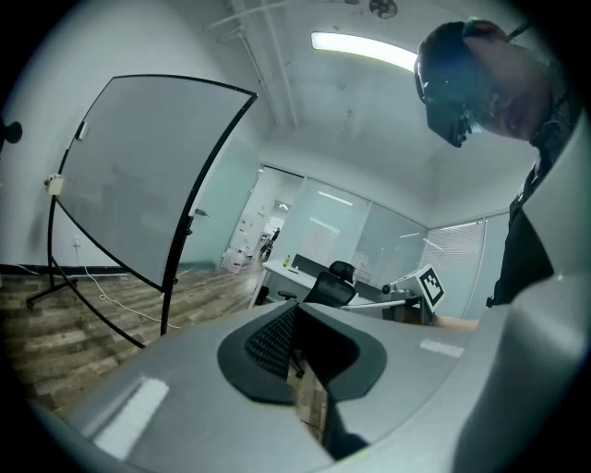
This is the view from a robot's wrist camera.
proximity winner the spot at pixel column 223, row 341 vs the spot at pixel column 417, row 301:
the spot at pixel column 223, row 341
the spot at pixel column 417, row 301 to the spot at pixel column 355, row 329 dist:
200 mm
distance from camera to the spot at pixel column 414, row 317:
165 mm
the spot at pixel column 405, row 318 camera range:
169 mm
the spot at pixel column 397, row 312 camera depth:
176 mm
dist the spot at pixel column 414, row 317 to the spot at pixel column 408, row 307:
21 mm
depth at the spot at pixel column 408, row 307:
173 mm
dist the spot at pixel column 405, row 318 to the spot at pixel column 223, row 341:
256 mm
